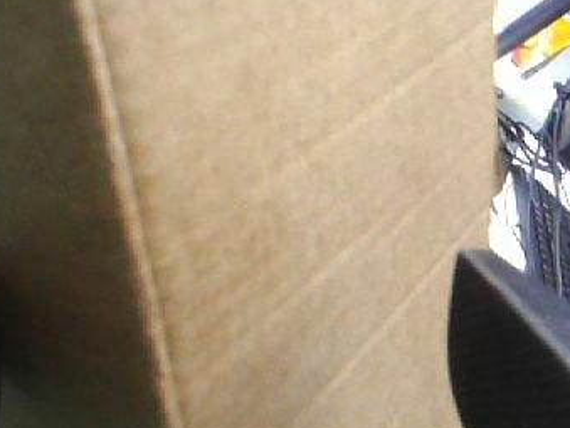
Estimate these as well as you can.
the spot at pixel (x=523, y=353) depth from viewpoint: 10.0 cm
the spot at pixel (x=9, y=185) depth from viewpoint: 10.9 cm
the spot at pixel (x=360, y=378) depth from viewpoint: 16.6 cm
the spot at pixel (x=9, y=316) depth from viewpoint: 12.2 cm
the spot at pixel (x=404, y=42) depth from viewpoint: 15.9 cm
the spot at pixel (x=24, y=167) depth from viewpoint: 10.5 cm
